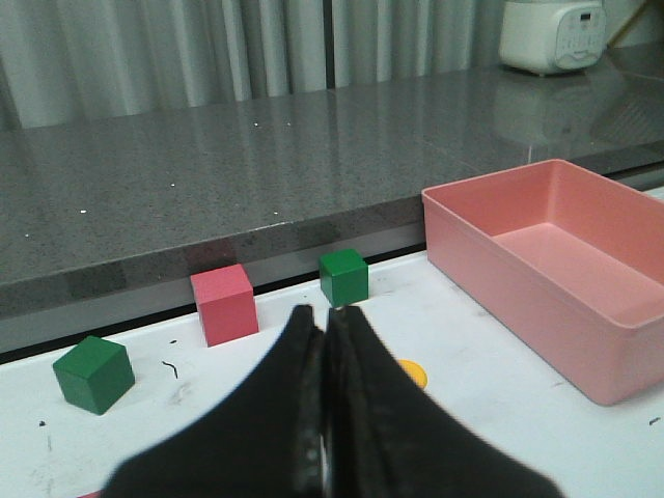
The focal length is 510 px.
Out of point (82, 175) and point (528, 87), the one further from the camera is point (528, 87).
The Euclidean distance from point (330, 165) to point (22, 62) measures 0.663 meters.
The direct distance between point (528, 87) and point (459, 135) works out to 0.380 meters.
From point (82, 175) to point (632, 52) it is 1.478 meters.
